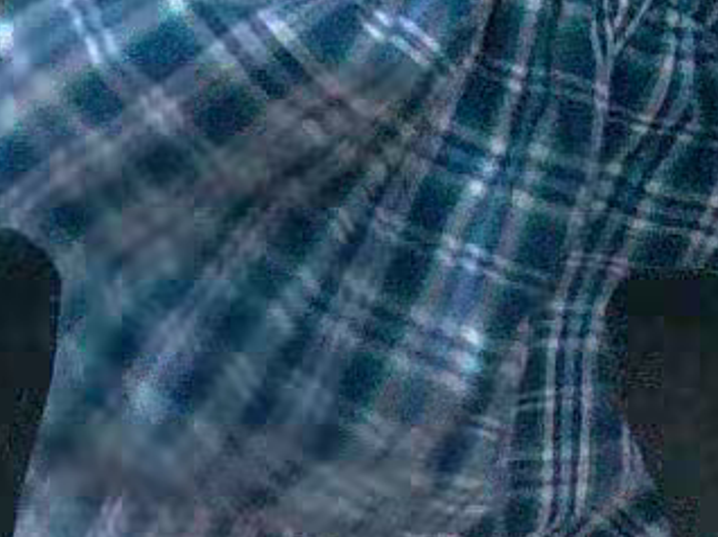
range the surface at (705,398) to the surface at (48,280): 6.8 cm
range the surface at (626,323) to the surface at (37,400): 6.6 cm
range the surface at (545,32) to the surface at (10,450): 10.6 cm
